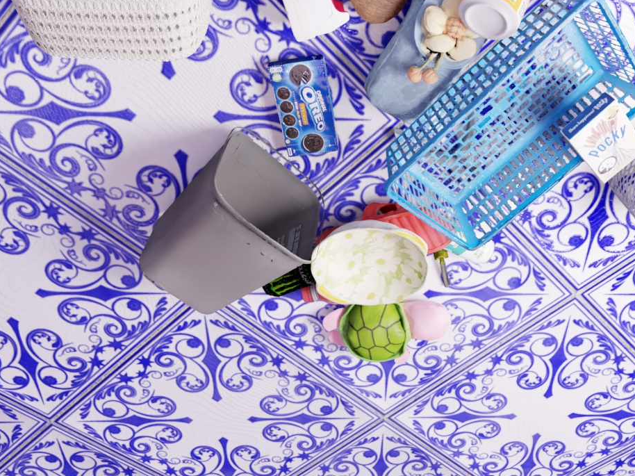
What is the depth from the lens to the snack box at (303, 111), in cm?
96.4
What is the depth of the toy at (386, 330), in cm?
118.6
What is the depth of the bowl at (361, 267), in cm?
103.3
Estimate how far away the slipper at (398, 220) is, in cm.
108.0
